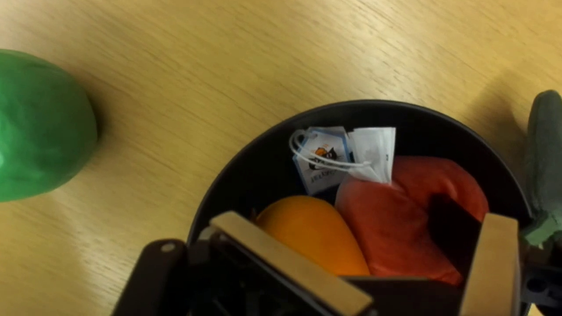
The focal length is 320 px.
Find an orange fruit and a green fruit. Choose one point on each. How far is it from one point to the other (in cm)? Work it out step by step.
Orange fruit: pixel (315, 233), depth ≈ 14.7 cm
Green fruit: pixel (47, 120), depth ≈ 15.0 cm
Difference in the image plane ≈ 13.5 cm
Depth difference = 15.0 - 14.7 = 0.3 cm
Straight-line distance = sqrt(difference in the image plane^2 + depth difference^2) = sqrt(13.5^2 + 0.3^2) = 13.5 cm
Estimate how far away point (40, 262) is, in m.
0.216
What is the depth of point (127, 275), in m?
0.220
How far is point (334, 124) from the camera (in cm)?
18.4
